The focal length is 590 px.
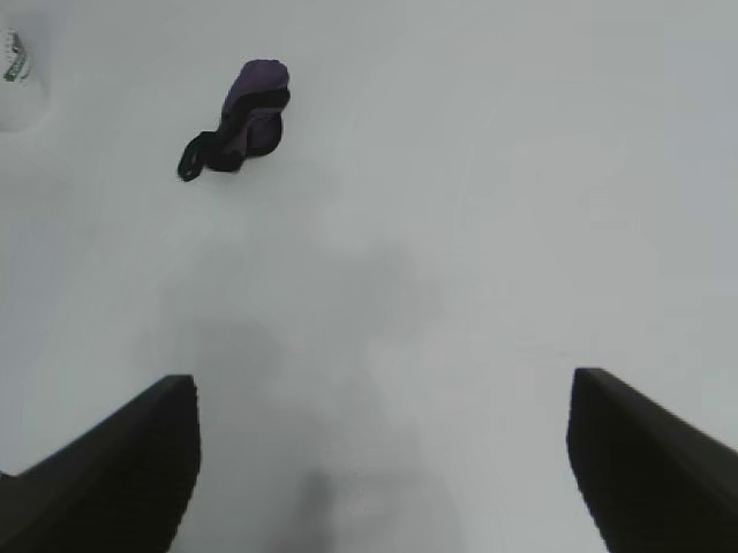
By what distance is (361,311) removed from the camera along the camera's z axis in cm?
38.8

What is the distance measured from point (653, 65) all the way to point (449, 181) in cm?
22.3

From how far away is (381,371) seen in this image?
1.198ft

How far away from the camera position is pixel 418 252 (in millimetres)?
413

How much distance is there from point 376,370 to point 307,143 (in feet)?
0.678

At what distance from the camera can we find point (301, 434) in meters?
0.346

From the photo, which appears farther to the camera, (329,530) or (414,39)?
(414,39)

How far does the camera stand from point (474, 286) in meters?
0.396

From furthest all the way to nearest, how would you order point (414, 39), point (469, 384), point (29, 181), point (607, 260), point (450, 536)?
point (414, 39)
point (29, 181)
point (607, 260)
point (469, 384)
point (450, 536)

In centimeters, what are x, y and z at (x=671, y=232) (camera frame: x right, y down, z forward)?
(20.7, -2.2, 41.2)

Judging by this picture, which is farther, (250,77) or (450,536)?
(250,77)

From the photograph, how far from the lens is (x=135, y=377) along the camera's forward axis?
37.1cm

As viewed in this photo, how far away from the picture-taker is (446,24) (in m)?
0.559

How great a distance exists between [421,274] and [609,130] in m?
0.203

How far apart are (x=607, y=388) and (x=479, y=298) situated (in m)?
0.285

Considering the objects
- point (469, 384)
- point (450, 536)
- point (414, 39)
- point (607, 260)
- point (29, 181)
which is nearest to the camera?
point (450, 536)

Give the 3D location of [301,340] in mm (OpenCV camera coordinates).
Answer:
(-46, 50, 379)

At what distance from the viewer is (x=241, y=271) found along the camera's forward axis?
412 mm

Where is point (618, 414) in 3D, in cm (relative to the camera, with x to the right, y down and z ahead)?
(4.1, 2.5, 9.9)

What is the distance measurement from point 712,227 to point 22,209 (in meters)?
0.505

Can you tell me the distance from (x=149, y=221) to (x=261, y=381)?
0.163m

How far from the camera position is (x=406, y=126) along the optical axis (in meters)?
0.484

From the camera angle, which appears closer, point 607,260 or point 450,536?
point 450,536
